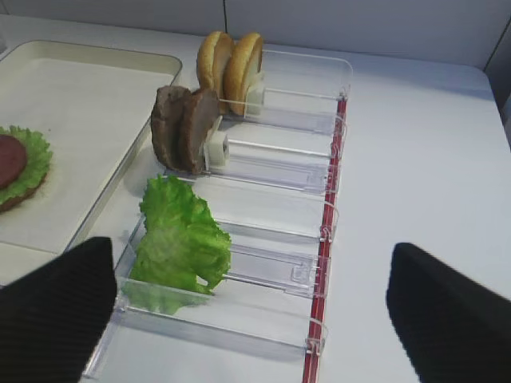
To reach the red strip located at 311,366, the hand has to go right.
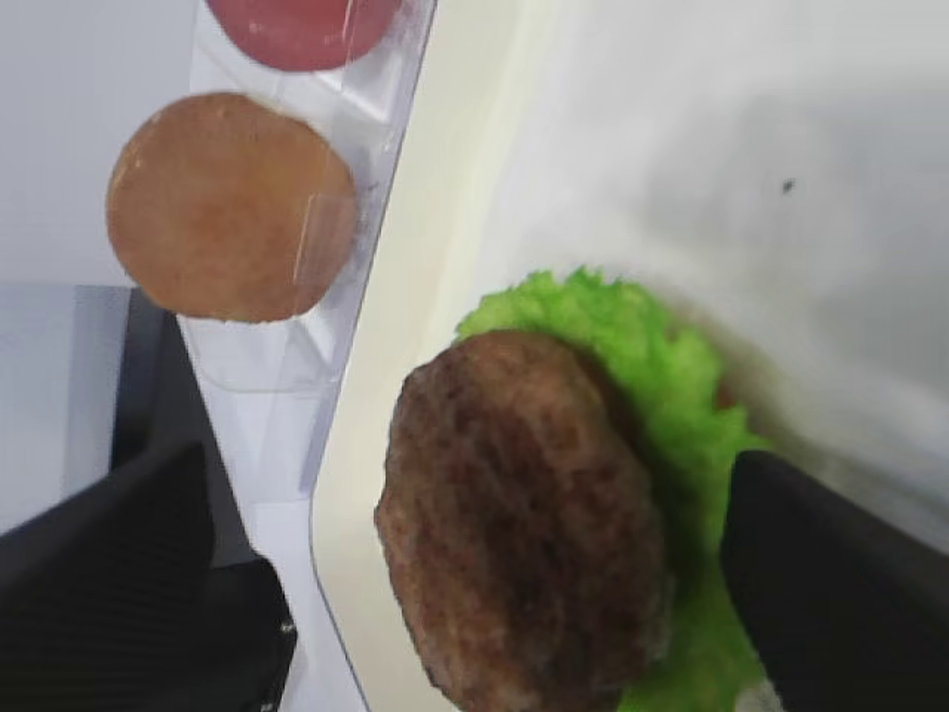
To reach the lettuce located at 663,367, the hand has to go right.
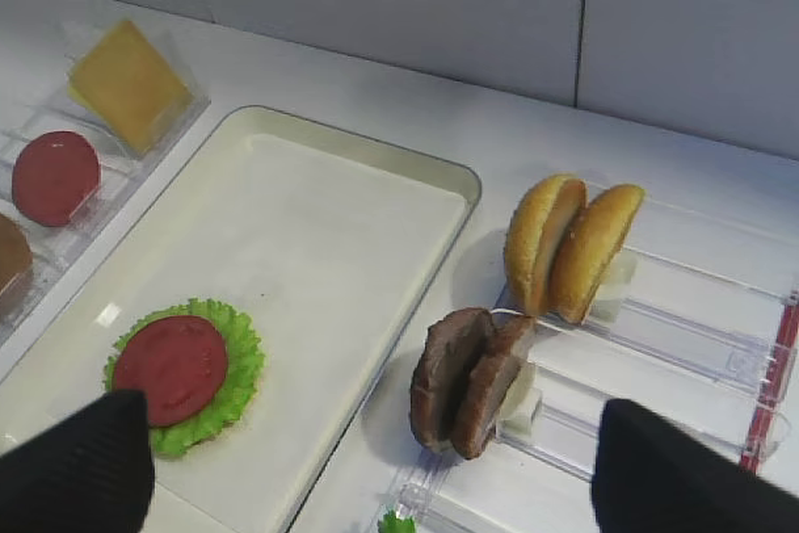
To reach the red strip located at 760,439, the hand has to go right.
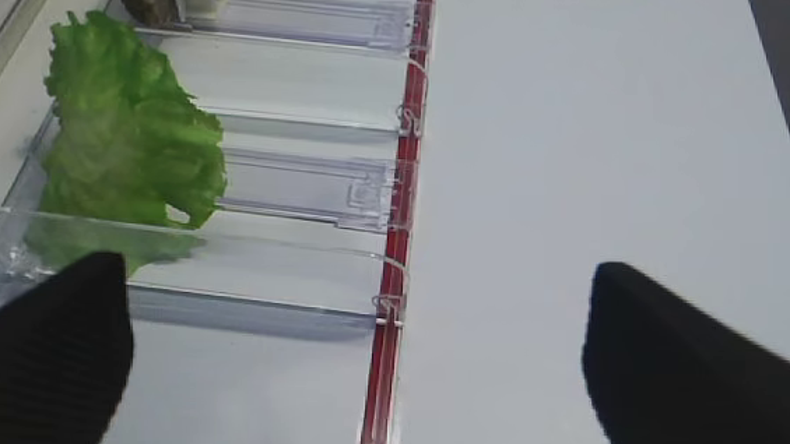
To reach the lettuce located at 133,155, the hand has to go left.
